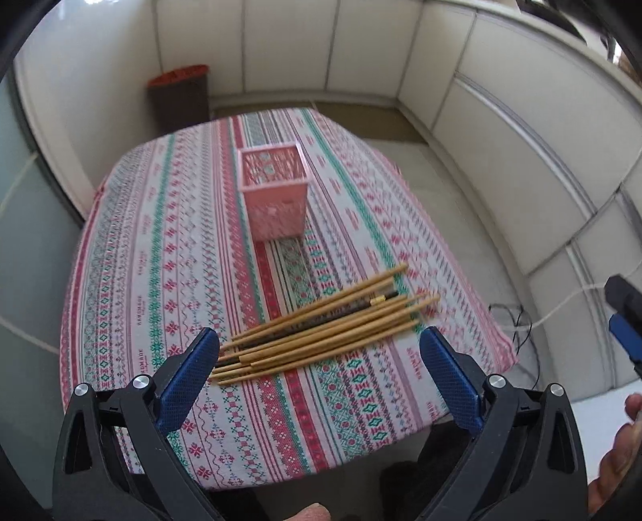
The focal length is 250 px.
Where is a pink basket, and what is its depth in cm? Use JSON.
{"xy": [271, 170], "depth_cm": 29.1}
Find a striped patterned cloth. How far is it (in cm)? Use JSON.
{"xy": [168, 259], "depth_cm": 28.5}
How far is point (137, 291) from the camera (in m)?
0.26
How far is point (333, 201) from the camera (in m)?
0.37
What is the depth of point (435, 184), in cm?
85.6
